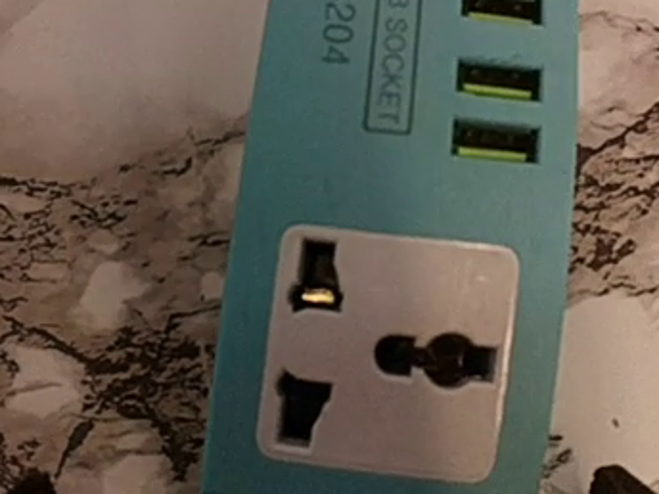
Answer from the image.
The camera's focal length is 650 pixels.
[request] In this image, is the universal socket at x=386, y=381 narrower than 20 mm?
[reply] no
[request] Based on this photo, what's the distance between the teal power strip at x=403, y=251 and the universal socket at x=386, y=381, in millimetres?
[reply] 18
